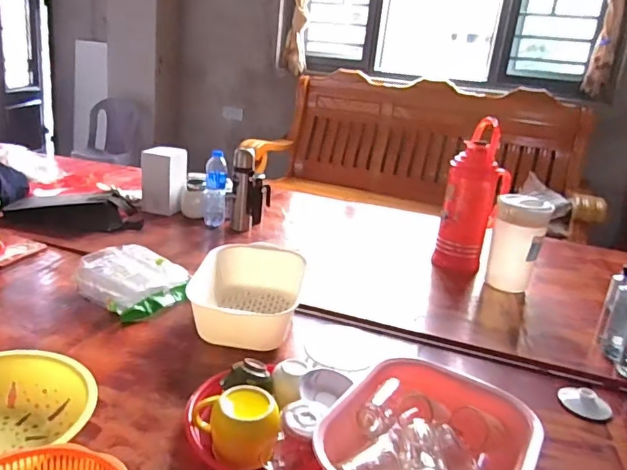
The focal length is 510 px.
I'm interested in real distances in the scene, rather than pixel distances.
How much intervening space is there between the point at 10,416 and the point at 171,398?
0.778 feet

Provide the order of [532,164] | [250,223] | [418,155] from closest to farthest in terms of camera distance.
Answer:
1. [250,223]
2. [532,164]
3. [418,155]

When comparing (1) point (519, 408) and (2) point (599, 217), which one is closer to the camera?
(1) point (519, 408)

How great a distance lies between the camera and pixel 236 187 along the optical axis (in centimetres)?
150.2

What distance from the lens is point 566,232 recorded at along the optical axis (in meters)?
2.321

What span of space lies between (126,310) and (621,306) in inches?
38.94

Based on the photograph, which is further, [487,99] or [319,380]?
[487,99]

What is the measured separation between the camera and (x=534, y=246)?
1253 mm

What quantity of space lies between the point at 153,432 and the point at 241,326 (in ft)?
0.832

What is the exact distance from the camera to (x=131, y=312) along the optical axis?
1.009 m

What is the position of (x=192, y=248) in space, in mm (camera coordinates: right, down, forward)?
(-356, 38, 1471)

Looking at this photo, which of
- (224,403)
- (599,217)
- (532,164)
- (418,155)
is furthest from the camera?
(418,155)

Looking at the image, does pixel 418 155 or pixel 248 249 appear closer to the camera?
pixel 248 249

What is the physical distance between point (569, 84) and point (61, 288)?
2502mm

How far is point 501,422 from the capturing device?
741 mm

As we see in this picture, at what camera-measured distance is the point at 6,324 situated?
3.143 feet

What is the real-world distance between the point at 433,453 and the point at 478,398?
16.8 centimetres

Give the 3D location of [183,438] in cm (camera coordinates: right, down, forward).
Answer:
(-18.7, 29.1, 72.9)

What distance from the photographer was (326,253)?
2345 millimetres

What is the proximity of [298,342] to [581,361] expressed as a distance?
0.573m

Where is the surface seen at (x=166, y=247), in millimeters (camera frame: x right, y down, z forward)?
(-437, 36, 1481)

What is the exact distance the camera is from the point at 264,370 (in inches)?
32.29

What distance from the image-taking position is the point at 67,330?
95.2 cm
